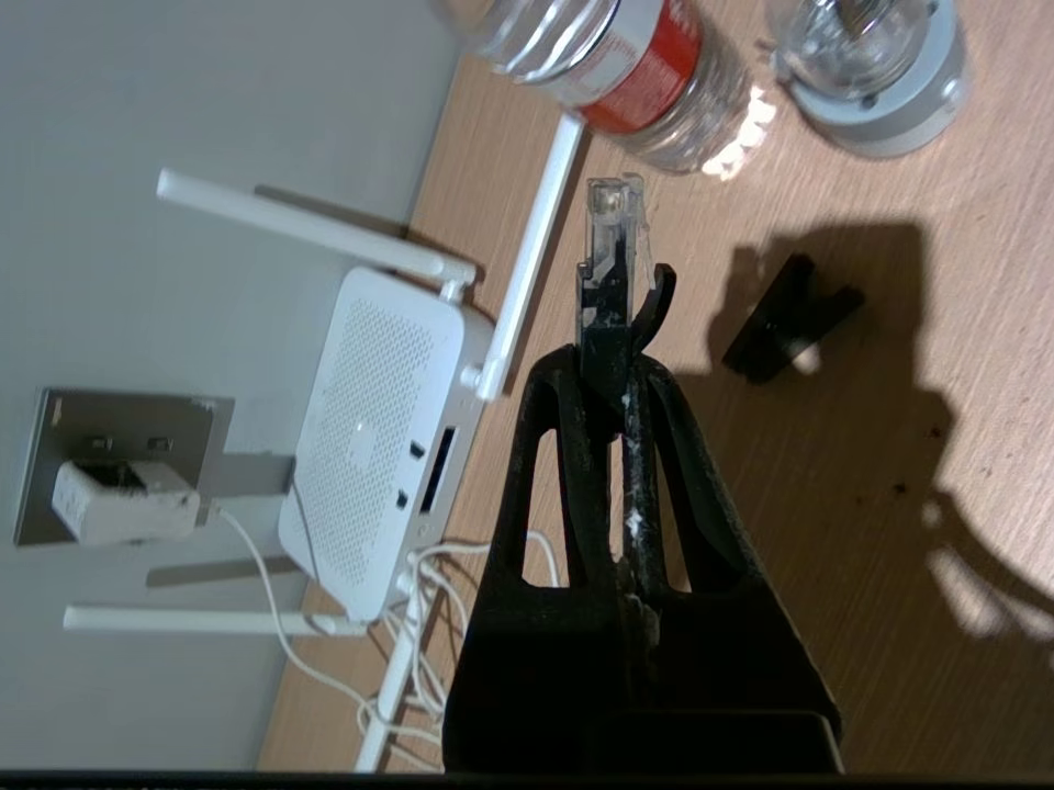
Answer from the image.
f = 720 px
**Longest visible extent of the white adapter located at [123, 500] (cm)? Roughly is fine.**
around 7 cm

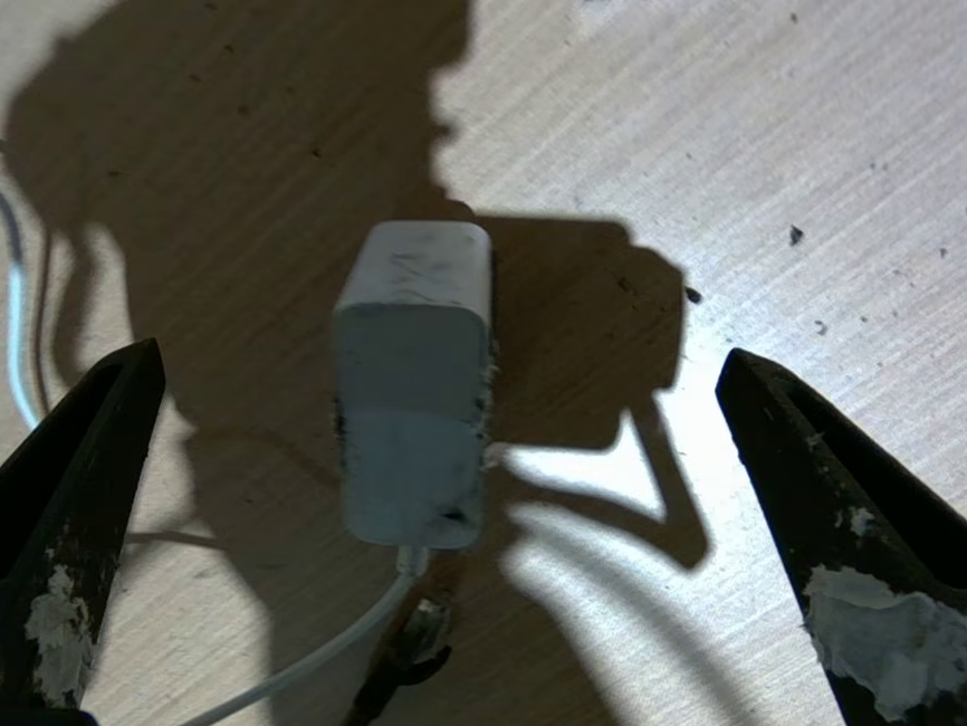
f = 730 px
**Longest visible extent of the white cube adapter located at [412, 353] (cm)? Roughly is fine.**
around 6 cm

